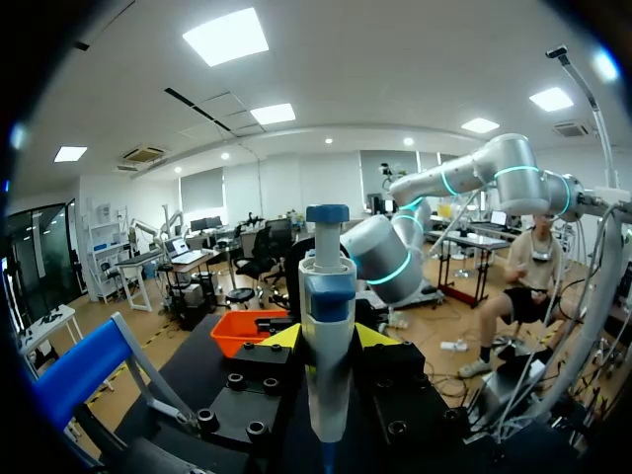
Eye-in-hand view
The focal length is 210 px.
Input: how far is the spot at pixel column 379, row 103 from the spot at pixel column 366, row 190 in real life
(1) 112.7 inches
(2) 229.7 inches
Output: (1)
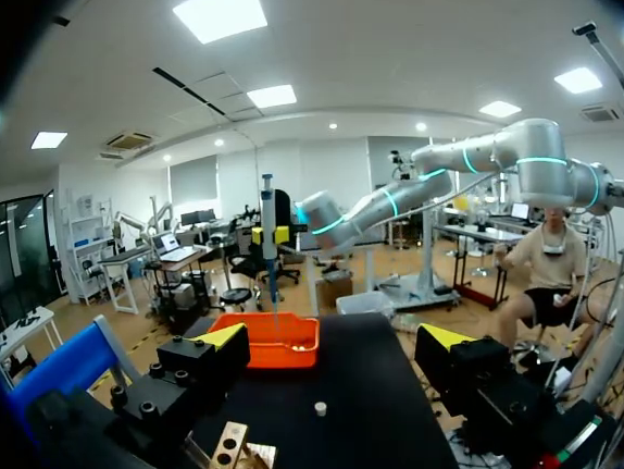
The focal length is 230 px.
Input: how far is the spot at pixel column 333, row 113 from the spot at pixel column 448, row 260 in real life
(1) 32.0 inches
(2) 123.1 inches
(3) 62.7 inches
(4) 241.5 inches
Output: (2)
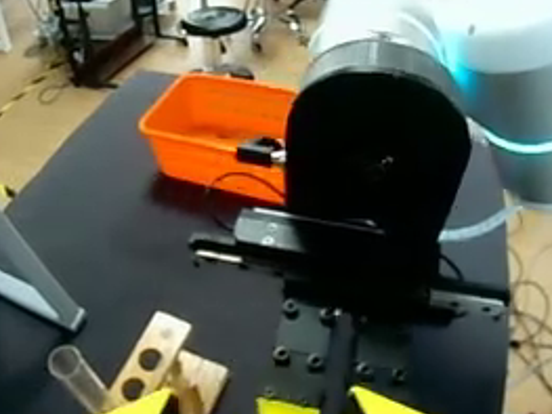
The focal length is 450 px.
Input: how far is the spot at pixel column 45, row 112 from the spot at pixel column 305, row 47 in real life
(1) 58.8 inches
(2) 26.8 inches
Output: (1)
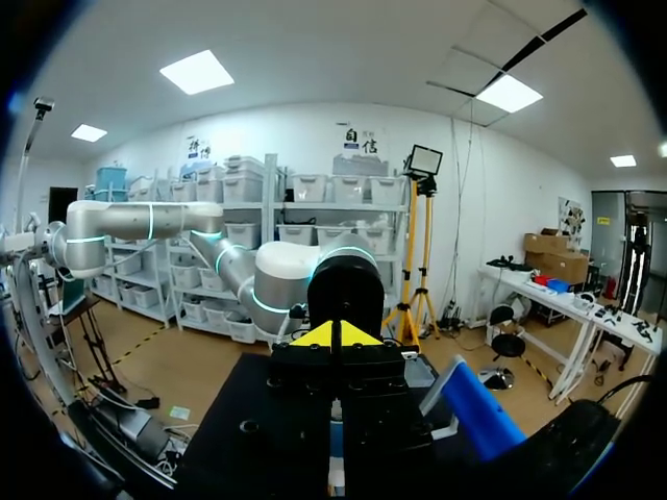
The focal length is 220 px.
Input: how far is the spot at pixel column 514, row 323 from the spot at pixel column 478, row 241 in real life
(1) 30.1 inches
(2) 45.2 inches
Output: (2)
